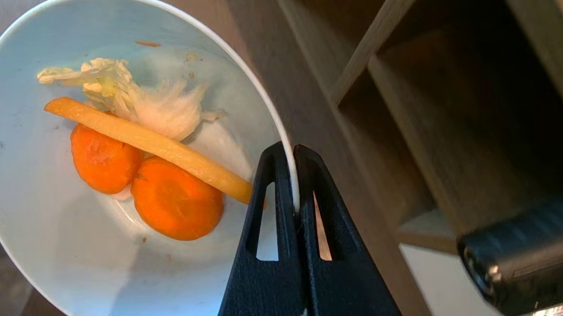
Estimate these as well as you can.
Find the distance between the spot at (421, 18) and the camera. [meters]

Approximately 0.266 meters.

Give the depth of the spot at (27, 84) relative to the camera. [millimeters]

Approximately 119 millimeters.

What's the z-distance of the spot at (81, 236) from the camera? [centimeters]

Approximately 14.6 centimeters.

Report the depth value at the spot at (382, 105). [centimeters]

Approximately 42.7 centimeters.

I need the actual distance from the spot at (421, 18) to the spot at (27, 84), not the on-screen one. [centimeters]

Approximately 25.7 centimeters.

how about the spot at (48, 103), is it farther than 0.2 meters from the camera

Nope.

